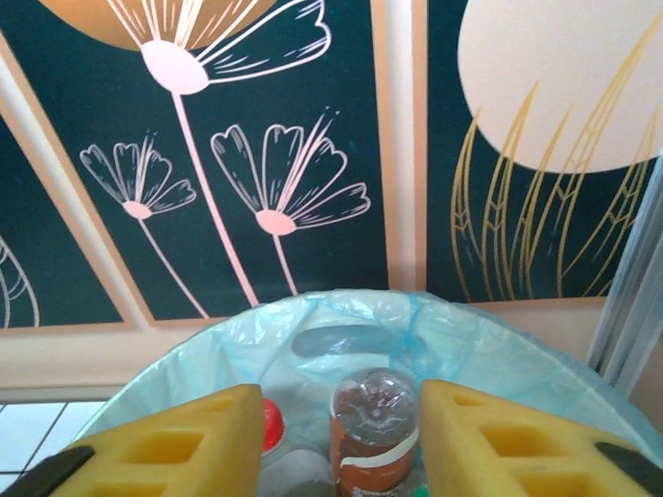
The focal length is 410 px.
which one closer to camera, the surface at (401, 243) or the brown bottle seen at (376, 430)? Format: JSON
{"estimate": "brown bottle seen at (376, 430)"}
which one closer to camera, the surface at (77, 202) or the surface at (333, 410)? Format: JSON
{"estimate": "surface at (333, 410)"}
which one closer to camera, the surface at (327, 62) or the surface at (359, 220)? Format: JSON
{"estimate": "surface at (327, 62)"}
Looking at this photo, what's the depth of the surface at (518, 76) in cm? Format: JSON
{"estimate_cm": 33.7}
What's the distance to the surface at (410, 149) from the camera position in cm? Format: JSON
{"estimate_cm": 38.0}
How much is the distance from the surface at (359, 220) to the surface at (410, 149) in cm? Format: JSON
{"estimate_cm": 9.0}
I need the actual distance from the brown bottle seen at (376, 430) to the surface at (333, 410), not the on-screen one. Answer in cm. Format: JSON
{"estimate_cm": 2.9}
